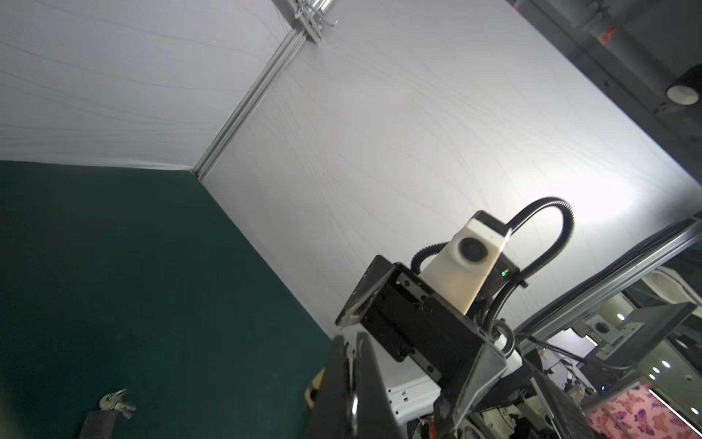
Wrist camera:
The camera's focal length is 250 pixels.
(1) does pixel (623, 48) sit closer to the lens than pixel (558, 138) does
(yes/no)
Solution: No
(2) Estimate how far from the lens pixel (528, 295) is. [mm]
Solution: 659 mm
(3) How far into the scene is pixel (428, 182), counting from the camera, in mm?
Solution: 692 mm
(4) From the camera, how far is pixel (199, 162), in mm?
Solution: 839 mm
